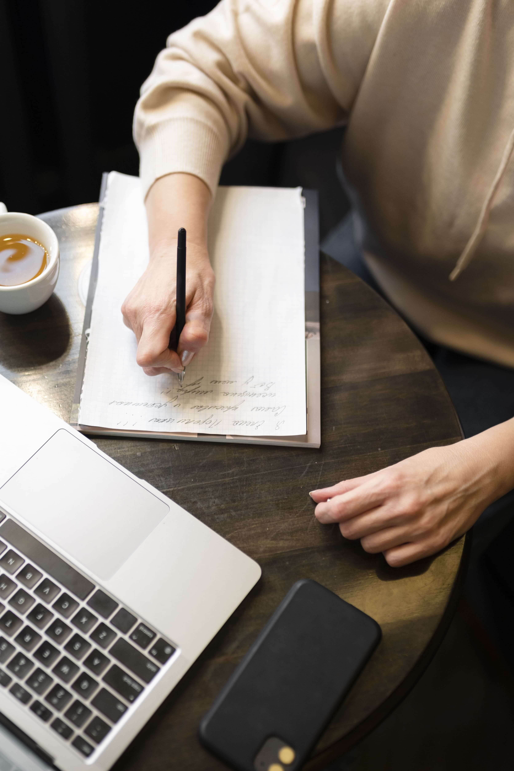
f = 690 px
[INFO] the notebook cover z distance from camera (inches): 26.9
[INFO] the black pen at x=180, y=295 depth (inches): 24.4
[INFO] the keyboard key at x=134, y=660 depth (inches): 20.9
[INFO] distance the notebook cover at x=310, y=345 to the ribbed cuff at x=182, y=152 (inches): 9.4
